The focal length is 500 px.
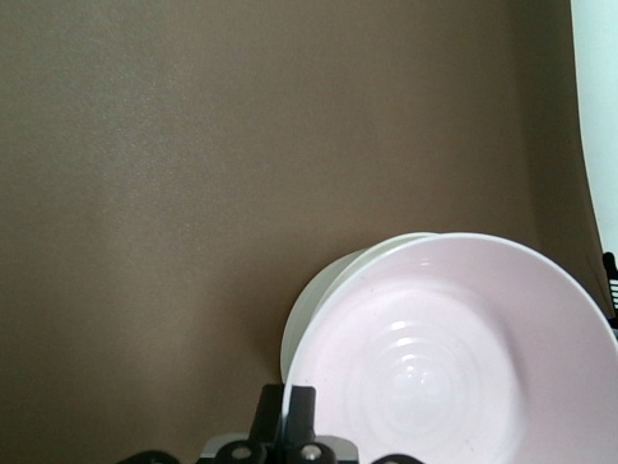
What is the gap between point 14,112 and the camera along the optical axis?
0.601 ft

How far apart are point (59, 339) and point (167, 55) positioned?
0.122 m

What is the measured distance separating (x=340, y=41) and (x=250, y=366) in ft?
0.520

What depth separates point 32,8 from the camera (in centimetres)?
18.4

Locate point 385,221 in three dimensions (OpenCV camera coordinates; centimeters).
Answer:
(3.9, -0.5, 25.1)

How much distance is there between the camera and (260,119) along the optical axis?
8.73 inches

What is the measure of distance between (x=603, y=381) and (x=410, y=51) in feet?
0.574

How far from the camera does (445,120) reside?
0.864 ft

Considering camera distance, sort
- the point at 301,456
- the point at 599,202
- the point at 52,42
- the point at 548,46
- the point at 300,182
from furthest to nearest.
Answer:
the point at 599,202, the point at 548,46, the point at 300,182, the point at 52,42, the point at 301,456

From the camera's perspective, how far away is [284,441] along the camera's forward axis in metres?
0.129

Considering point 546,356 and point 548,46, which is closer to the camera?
point 546,356

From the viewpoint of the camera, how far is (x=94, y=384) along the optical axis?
19.9cm

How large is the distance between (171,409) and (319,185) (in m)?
0.119

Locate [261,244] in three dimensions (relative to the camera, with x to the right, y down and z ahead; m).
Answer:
(-0.021, 0.005, 0.225)

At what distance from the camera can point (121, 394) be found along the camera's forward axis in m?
0.203

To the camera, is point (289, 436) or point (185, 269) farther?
point (185, 269)

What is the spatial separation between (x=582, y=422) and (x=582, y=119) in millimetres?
220

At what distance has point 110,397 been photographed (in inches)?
7.93

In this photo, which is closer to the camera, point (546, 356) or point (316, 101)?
point (546, 356)

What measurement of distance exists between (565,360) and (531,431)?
0.034m

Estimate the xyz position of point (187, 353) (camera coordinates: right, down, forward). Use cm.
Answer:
(-5.2, 5.2, 21.3)

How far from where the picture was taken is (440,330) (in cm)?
20.9

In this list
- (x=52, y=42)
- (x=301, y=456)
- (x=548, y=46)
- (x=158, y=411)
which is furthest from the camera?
(x=548, y=46)
